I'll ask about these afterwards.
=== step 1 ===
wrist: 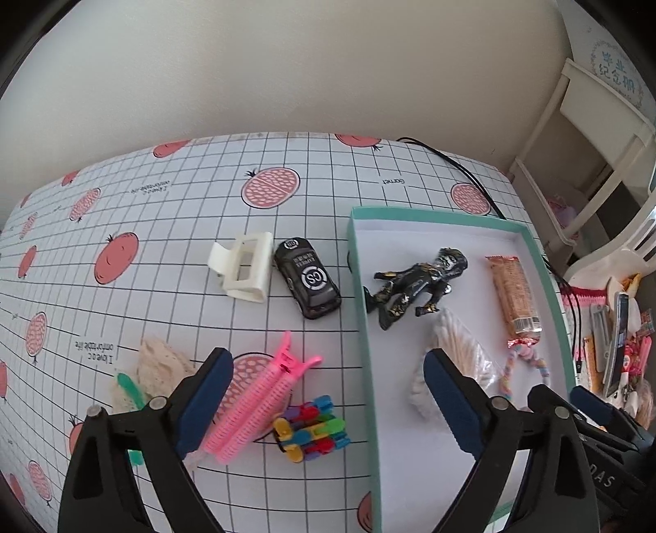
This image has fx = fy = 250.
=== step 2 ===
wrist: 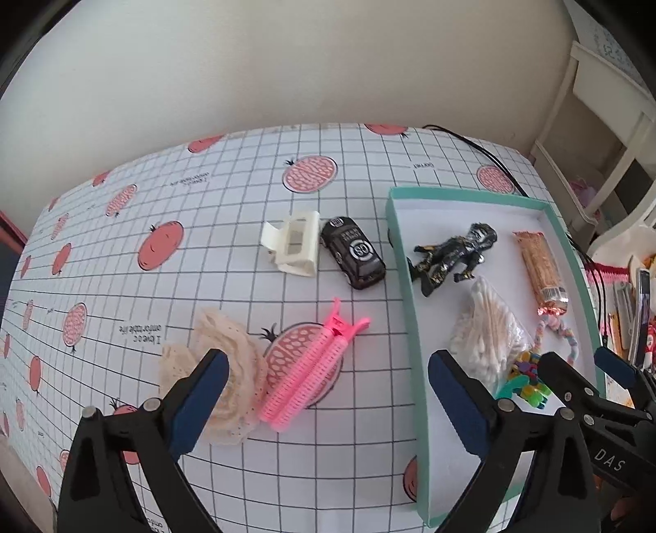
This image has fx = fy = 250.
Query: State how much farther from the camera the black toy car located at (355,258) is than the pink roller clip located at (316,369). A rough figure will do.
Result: 1 in
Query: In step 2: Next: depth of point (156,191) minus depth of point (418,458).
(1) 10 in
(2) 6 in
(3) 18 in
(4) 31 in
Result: (2) 6 in
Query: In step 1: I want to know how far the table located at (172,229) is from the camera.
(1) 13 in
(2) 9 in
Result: (2) 9 in
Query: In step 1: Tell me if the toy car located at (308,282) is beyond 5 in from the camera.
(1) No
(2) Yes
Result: (2) Yes
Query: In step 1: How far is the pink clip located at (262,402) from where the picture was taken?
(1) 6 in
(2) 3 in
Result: (1) 6 in
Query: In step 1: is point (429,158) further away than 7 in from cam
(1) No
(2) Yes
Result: (2) Yes
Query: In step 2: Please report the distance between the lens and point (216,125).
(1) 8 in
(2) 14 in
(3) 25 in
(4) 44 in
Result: (2) 14 in
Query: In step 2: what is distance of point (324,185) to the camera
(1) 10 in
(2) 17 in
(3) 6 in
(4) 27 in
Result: (1) 10 in
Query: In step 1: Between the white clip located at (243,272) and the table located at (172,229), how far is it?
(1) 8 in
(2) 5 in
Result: (2) 5 in
